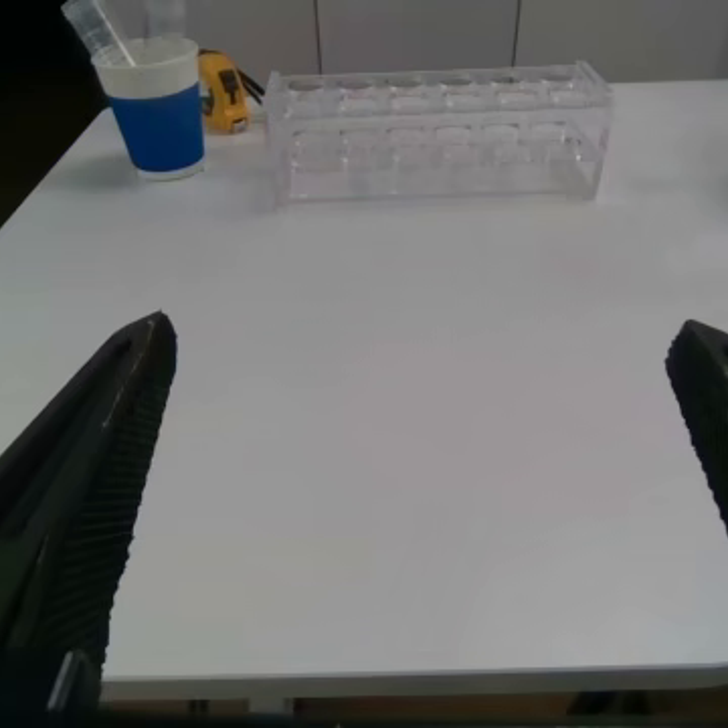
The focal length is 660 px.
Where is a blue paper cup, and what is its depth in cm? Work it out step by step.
Pixel: (154, 89)
Edge pixels: (117, 120), (198, 100)
Size in the image = √((198 − 117)² + (120 − 100)²) = 83 px
Physical size ≈ 6.2 cm
Depth = focal length × physical size / size in the image = 660 × 6.2 / 83 = 49.3 cm
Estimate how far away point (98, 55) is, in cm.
47.1
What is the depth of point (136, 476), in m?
0.097
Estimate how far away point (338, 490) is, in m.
0.282
